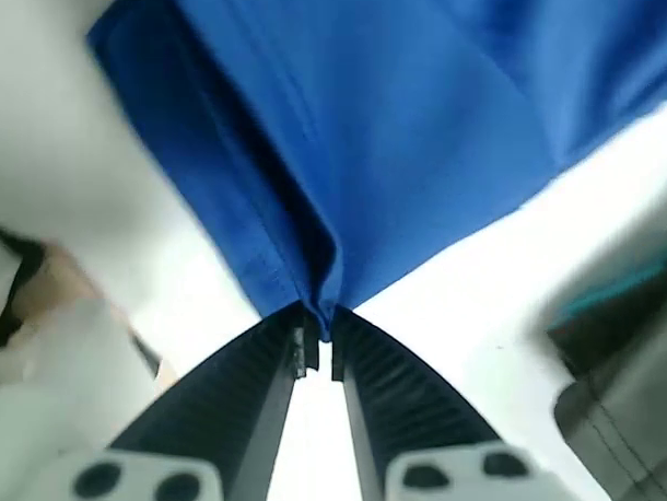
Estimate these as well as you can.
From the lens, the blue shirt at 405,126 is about 15.7 cm away.
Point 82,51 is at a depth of 13.6 cm.
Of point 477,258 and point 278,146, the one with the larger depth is point 477,258.
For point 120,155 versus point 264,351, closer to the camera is point 264,351.
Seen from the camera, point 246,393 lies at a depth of 9.7 cm.
